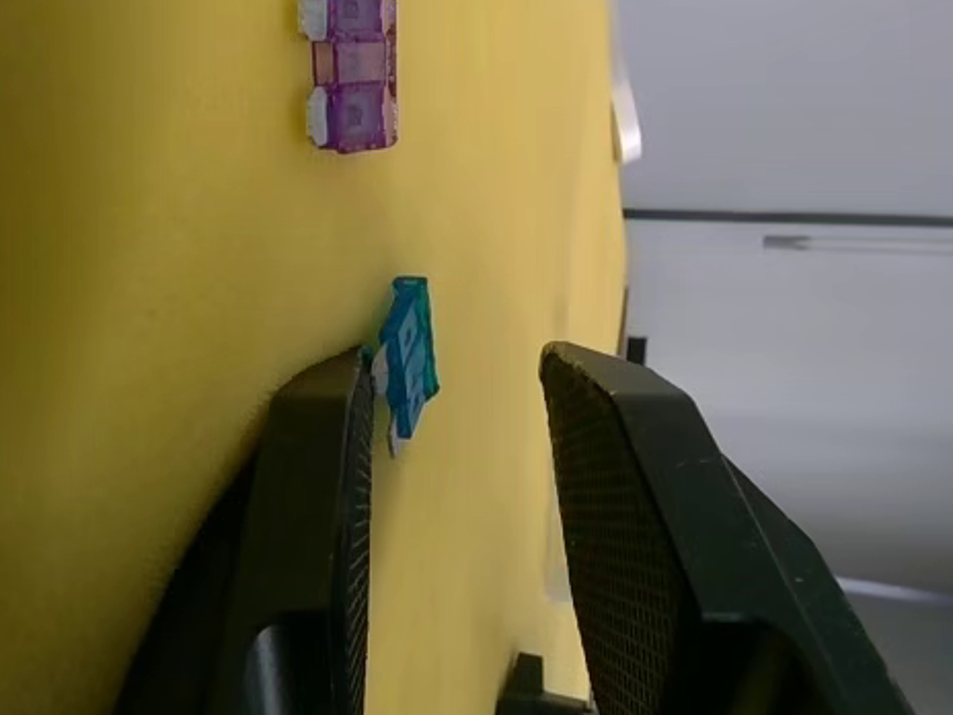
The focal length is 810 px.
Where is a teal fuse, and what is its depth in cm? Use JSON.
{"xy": [409, 356], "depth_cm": 11.2}
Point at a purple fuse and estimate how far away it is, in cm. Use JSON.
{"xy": [350, 58], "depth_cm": 8.8}
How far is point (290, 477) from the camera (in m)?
0.069
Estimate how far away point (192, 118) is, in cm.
6.8
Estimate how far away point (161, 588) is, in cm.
6.6
